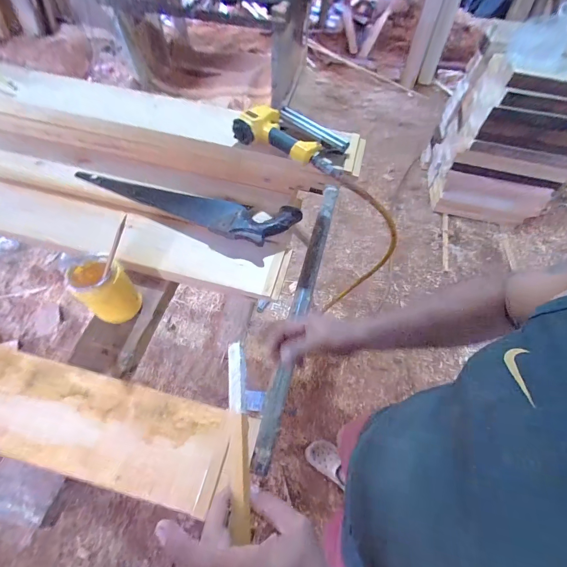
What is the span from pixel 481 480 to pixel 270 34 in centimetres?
269.4

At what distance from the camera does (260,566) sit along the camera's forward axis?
0.246m

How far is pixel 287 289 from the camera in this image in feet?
5.442

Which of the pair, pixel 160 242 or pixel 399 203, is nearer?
pixel 160 242

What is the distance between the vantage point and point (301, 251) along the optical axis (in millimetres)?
1705

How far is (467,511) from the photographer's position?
0.695 ft

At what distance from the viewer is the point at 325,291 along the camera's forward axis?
1.669 metres

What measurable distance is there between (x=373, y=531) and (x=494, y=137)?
178.8 cm

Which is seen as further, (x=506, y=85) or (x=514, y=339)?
(x=506, y=85)

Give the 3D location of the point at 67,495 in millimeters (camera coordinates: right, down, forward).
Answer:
(-374, 366, 517)

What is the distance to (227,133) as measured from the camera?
84.3cm

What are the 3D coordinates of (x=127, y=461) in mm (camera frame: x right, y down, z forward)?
(-246, 281, 472)

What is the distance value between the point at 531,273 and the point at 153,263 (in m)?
2.065

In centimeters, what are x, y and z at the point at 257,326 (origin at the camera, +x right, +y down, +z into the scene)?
(-13.5, 22.4, 153.9)

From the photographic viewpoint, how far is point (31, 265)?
1.640 metres

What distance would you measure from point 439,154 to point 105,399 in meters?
2.008

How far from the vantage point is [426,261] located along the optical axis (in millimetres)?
1816

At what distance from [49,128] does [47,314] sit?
1.037 metres

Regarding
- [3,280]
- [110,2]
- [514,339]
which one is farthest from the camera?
[110,2]

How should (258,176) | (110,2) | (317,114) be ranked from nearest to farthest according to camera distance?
1. (258,176)
2. (110,2)
3. (317,114)

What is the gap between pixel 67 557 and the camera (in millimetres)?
1081

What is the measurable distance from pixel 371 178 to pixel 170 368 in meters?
1.773
